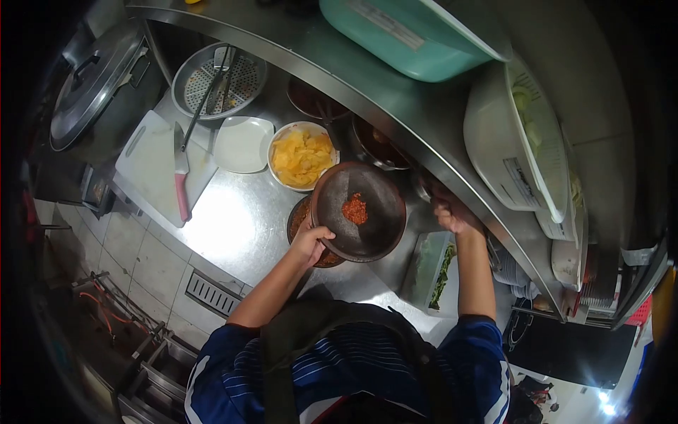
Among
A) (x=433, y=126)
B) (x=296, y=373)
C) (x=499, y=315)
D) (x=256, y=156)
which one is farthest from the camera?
(x=499, y=315)

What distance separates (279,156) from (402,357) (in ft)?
1.508

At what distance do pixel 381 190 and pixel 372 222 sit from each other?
7.4cm

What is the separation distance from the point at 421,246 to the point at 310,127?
458mm

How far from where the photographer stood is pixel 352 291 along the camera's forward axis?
0.567 meters

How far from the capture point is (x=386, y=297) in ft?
1.958

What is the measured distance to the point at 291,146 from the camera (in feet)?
1.532

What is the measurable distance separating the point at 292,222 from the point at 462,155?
0.396 meters

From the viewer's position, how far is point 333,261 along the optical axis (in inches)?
20.43

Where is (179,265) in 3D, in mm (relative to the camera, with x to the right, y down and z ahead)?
(-1222, 363, 1151)

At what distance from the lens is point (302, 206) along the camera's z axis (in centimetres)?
49.9

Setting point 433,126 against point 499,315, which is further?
point 499,315

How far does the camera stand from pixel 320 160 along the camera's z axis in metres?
0.483

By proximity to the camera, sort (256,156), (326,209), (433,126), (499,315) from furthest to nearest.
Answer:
(499,315), (256,156), (326,209), (433,126)

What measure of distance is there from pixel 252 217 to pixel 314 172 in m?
0.185

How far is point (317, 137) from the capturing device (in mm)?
511

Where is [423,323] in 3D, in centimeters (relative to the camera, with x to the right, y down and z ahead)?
(25.0, 37.4, 65.2)

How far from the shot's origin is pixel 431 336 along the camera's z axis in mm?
666

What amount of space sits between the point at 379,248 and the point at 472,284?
201mm

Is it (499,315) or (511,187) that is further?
(499,315)

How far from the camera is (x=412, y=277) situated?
1.927ft

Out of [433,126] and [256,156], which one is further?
[256,156]

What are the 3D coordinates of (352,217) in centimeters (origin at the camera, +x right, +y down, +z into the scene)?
(0.2, 0.6, 43.3)
